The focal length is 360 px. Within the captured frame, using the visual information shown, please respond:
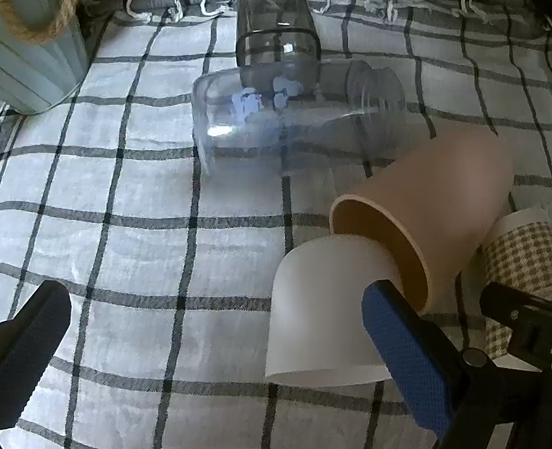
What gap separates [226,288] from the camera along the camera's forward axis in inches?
8.24

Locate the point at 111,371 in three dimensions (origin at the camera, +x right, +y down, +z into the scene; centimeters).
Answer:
(-9.5, 9.3, 18.8)

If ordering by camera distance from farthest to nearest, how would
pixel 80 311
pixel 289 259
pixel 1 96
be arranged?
1. pixel 1 96
2. pixel 80 311
3. pixel 289 259

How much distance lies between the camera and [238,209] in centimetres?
22.8

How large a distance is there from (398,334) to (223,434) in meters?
0.14

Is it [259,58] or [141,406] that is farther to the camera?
[259,58]

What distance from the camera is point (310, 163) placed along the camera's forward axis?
0.749 feet

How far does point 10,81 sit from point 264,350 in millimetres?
277

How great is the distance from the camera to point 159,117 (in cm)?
25.6

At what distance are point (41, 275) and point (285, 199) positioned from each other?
0.18m

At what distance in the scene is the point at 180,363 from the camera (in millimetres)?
192

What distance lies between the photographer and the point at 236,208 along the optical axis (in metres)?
0.23

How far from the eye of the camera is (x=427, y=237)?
145 millimetres

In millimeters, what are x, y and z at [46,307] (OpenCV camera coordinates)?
(-61, 25, 82)

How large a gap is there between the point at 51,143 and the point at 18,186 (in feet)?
0.15

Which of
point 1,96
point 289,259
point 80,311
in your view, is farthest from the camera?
point 1,96

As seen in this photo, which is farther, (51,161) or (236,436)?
(51,161)

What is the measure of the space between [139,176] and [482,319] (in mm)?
253

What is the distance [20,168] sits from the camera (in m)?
0.24

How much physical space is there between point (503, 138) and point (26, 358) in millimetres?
324

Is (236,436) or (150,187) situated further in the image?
(150,187)

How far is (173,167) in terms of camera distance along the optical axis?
0.788 feet

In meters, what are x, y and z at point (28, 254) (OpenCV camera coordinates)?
(-0.176, 0.027, 0.214)
